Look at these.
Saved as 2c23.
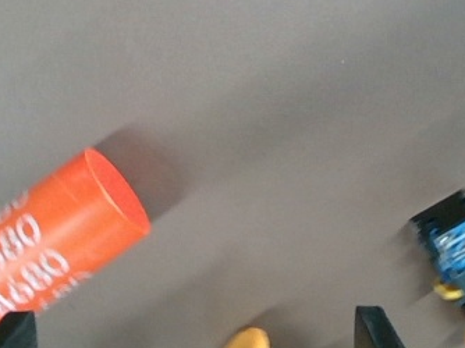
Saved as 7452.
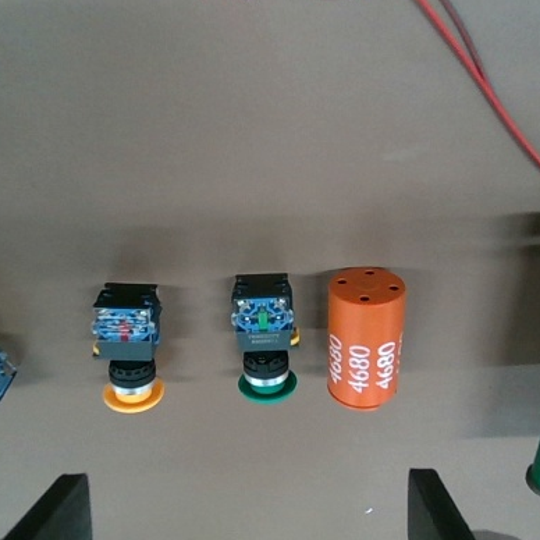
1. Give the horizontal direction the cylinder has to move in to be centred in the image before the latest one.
Right
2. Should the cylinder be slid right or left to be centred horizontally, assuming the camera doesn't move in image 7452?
Left
